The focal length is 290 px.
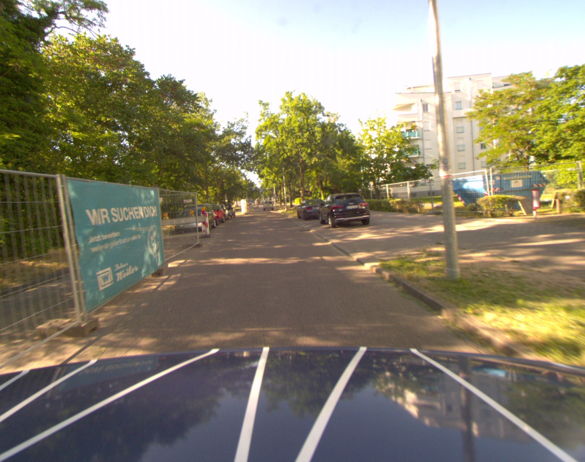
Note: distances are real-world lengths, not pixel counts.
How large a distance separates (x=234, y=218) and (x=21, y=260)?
20672 mm

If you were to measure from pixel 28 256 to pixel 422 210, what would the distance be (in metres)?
17.9

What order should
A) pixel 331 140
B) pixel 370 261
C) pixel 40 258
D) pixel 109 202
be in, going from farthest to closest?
pixel 331 140, pixel 40 258, pixel 370 261, pixel 109 202

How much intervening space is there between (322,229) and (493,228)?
22.8 ft

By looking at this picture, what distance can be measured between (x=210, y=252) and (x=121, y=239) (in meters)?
4.98

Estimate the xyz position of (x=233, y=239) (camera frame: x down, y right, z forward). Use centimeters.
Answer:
(37, -272, 1262)

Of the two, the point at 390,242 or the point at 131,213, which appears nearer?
the point at 131,213

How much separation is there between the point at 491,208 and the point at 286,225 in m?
10.6

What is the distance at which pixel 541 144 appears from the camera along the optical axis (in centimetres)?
2471

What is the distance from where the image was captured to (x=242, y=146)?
31.2m

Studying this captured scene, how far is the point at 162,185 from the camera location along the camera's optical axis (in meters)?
22.5

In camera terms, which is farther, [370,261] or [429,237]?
[429,237]

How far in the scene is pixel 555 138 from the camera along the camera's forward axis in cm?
2365

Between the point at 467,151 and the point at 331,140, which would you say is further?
the point at 467,151

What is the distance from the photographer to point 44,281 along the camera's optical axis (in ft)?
21.6

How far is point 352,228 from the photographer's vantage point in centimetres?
1422

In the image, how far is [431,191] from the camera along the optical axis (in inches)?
1793

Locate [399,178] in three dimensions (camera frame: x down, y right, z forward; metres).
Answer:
(-5.51, 10.84, 30.43)

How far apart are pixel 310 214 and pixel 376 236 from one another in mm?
8587

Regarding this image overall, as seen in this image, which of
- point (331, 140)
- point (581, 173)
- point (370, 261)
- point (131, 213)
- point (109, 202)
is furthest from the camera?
point (331, 140)

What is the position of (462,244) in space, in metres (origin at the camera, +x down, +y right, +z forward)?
(0.33, 4.62, 8.49)

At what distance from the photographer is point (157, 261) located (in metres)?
6.14

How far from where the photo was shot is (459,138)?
45109 millimetres
